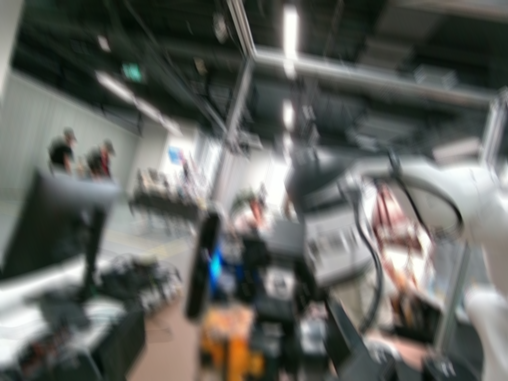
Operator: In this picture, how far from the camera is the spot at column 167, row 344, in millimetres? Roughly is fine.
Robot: About 919 mm
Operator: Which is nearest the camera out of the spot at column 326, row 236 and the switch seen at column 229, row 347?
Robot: The switch seen at column 229, row 347
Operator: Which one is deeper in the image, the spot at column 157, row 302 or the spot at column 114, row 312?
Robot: The spot at column 157, row 302
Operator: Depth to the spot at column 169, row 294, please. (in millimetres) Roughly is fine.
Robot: About 1301 mm
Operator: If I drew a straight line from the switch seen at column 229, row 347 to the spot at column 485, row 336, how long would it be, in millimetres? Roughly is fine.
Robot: About 885 mm
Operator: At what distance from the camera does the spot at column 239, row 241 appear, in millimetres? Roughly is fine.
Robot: About 293 mm
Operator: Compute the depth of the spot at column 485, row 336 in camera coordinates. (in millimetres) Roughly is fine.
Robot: About 772 mm
